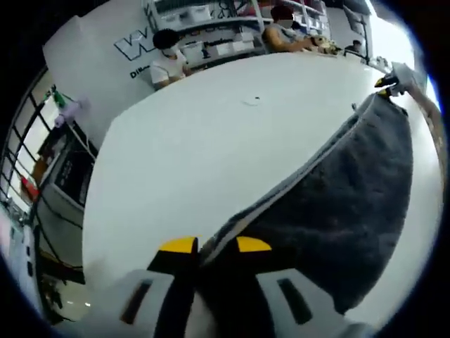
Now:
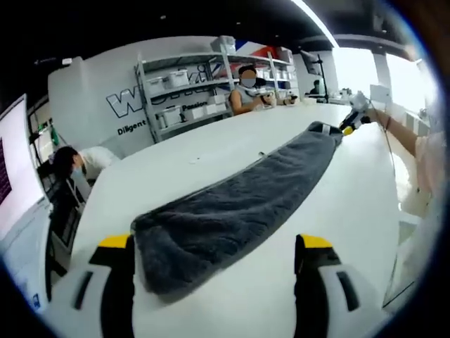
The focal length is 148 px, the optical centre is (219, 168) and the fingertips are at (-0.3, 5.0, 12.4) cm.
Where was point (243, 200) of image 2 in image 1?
[370, 197]
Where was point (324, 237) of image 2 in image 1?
out of view
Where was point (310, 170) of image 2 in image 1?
[407, 159]
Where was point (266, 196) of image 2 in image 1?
[387, 193]
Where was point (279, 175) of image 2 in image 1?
[386, 158]
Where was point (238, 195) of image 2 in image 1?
[362, 186]
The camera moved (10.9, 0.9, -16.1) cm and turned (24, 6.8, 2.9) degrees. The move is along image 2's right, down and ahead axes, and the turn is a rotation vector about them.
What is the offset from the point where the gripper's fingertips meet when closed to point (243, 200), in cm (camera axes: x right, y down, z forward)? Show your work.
Match in image 1: (370, 197)
Lens distortion: too large to triangulate
Depth: about 24.9 cm
Right of the camera = (x - centre x) * depth / focal length = (243 - 219) * 24.9 / 148 = 4.0 cm
Down from the camera = (y - centre y) * depth / focal length = (200 - 168) * 24.9 / 148 = 5.4 cm
From the fingertips = (right, down, depth) - fingertips = (4.0, 5.4, 24.9) - (-0.3, 5.0, 12.4) = (4.3, 0.4, 12.5) cm
Between the fingers? no
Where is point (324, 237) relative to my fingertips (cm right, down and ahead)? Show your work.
Match in image 1: out of view, so can't triangulate
Depth: about 15.3 cm
Right of the camera: about 14.9 cm
Down from the camera: about 9.8 cm
From the fingertips = (right, down, depth) - fingertips = (14.9, 9.8, 15.3) - (-0.3, 5.0, 12.4) = (15.2, 4.8, 2.9) cm
Between the fingers? no
